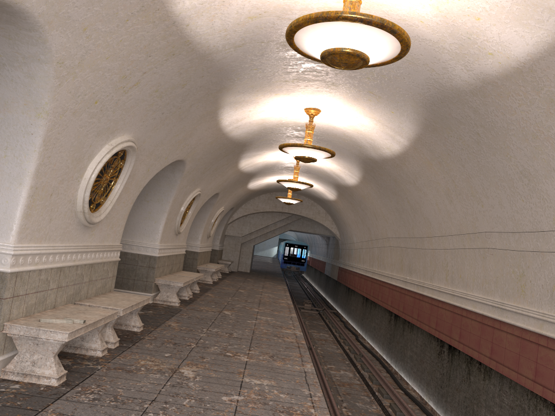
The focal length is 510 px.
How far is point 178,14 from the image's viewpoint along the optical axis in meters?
4.64

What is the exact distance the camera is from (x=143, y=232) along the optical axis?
419 inches

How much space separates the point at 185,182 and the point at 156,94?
4.72 m

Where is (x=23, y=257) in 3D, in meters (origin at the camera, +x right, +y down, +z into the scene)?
(-2.43, 0.48, 4.85)

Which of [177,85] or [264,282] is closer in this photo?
[177,85]

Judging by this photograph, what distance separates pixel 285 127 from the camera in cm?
1038

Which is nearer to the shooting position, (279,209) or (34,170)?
(34,170)

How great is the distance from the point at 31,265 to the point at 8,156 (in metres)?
1.13

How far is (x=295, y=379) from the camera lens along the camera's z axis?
610 centimetres

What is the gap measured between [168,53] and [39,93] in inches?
58.6

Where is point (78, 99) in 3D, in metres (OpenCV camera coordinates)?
(-1.83, -1.00, 4.68)

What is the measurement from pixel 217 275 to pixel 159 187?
9617 millimetres

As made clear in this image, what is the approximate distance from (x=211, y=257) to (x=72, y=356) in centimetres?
1687

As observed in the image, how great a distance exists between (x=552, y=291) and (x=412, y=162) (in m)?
3.77

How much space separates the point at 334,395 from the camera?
29.7 feet

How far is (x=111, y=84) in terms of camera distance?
4.98m

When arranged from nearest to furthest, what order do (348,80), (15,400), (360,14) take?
(360,14), (15,400), (348,80)

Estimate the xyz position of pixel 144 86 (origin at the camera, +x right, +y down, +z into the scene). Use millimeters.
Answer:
(-1461, -1335, 5573)

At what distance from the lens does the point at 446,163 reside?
7.78m

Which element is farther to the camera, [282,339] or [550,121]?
[282,339]

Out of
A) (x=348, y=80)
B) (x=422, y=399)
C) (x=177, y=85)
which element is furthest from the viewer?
(x=422, y=399)

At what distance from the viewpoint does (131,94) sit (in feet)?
18.1

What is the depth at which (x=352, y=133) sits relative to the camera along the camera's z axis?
985cm
